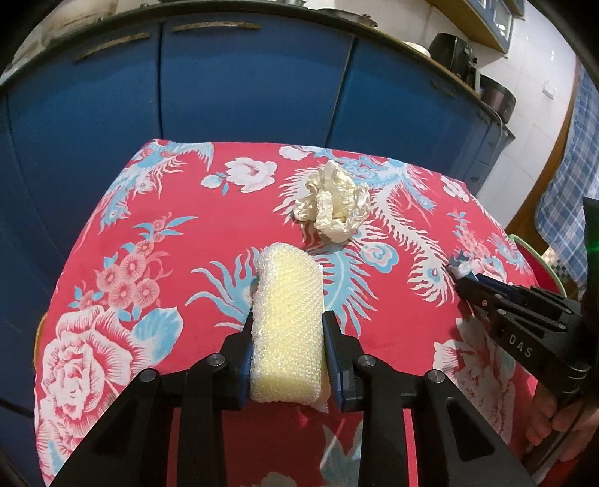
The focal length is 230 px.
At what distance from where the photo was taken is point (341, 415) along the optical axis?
10.0cm

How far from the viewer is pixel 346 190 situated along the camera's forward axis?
0.158 meters

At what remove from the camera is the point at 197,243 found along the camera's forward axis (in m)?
0.162

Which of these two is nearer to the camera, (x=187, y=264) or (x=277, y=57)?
(x=187, y=264)

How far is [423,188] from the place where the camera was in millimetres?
292

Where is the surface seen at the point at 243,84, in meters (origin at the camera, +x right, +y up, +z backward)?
(-0.096, 0.326, -0.342)

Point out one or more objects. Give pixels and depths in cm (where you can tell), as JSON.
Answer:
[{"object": "yellow mesh-covered sponge", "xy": [288, 285]}, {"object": "red flowered tablecloth", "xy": [210, 195], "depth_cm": 20.1}, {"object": "crumpled cream paper ball", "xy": [331, 202], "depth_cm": 15.6}]

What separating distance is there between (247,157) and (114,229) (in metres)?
0.173

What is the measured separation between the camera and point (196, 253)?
0.512 feet

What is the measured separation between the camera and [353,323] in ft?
0.453

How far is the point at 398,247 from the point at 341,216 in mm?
75

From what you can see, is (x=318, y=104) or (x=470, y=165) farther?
(x=470, y=165)

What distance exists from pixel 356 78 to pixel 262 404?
586mm

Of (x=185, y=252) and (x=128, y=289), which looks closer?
(x=128, y=289)

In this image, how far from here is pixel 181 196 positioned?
7.71 inches

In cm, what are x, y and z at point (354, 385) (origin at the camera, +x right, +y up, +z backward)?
(2.0, -4.3, -6.7)

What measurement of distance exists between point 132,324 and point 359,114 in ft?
1.960

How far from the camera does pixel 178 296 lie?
5.20 inches
